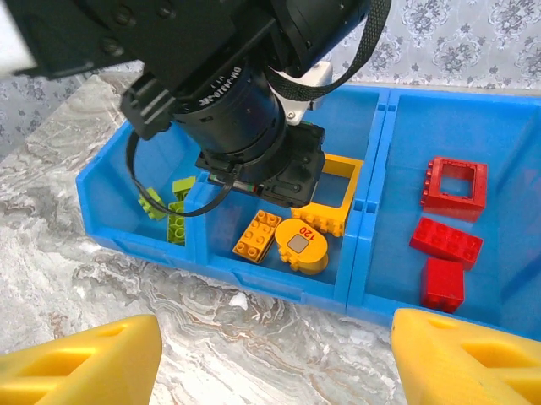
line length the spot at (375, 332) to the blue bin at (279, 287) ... 10.6 cm
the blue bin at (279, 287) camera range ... 31.5 cm
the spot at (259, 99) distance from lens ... 17.0 cm
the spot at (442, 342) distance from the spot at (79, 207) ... 52.9 cm
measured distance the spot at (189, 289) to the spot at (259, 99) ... 27.4 cm
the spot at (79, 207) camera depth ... 48.8 cm
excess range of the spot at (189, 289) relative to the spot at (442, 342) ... 31.0 cm
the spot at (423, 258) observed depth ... 35.6 cm
